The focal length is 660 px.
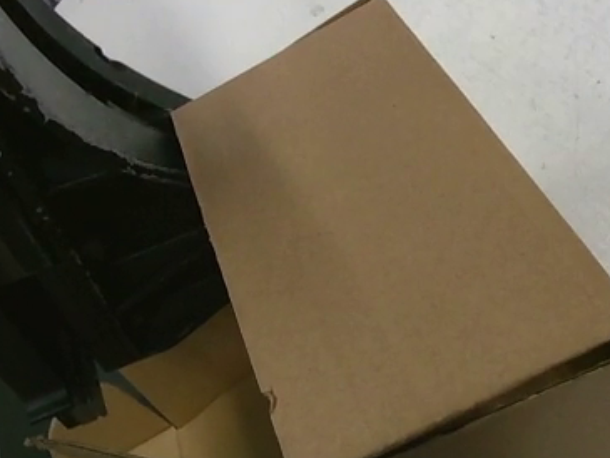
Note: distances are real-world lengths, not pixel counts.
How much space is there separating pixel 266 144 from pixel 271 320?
44mm

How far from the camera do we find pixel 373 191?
128 mm

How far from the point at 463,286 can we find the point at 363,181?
1.28 inches

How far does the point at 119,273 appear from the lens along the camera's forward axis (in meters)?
0.168

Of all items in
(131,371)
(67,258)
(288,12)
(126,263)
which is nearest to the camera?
(67,258)

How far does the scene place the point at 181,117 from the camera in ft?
0.537

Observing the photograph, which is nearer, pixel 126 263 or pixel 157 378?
pixel 126 263

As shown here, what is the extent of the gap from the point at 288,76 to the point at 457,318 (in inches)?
3.05

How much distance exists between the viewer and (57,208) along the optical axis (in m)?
0.144

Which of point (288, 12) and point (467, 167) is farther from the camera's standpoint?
point (288, 12)

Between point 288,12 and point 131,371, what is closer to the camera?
point 131,371

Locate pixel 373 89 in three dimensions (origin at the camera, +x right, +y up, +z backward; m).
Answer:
(0.015, 0.030, -0.144)

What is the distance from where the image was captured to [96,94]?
158mm

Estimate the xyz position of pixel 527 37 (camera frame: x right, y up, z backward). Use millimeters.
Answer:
(86, 74, -250)

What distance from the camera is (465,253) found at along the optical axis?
0.112 meters

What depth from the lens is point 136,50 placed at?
0.453 m

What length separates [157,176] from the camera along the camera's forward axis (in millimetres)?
150

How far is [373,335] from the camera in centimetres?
11.0

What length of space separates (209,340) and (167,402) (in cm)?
3.7

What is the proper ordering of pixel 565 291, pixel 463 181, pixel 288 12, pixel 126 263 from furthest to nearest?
1. pixel 288 12
2. pixel 126 263
3. pixel 463 181
4. pixel 565 291

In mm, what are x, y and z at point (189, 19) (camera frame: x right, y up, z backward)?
(-70, 129, -423)

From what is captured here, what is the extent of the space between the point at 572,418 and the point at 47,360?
11.5 centimetres

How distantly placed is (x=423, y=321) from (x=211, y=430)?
0.179 m
